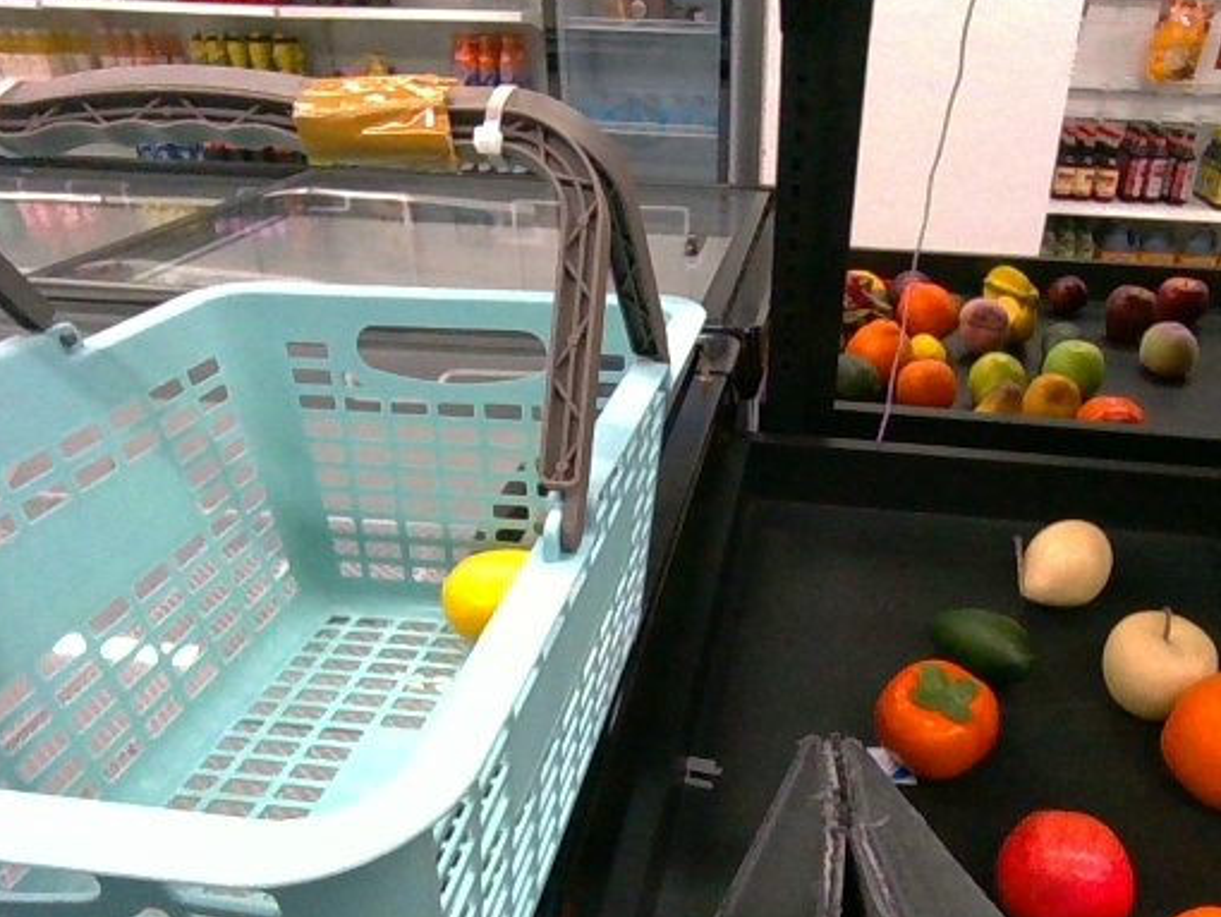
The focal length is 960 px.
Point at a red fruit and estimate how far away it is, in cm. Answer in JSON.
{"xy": [1064, 867], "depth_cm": 54.1}
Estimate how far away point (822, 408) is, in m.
1.021
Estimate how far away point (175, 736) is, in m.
0.457
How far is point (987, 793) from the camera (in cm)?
67.1
